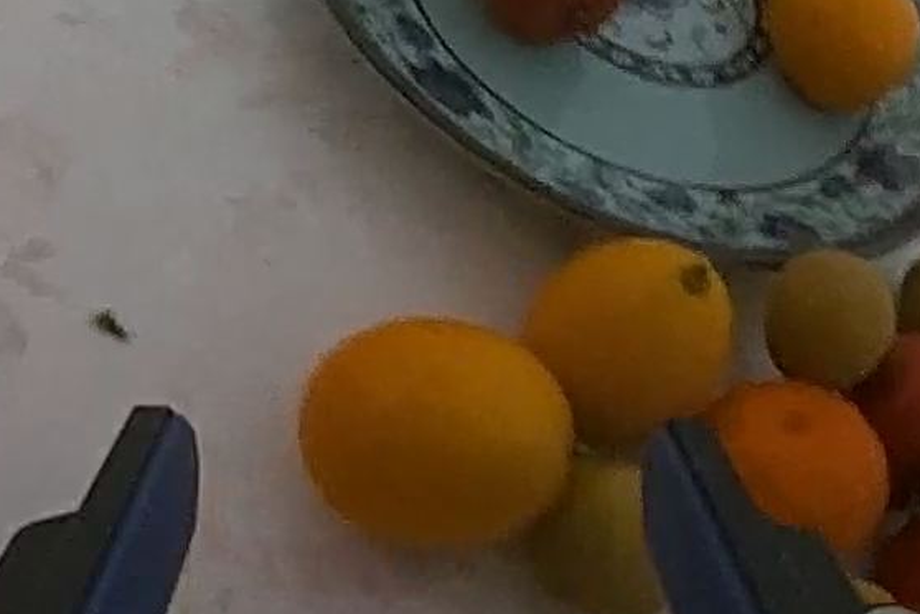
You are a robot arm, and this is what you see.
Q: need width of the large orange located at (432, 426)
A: approximately 3.8 cm
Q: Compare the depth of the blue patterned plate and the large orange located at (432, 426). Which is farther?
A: the blue patterned plate
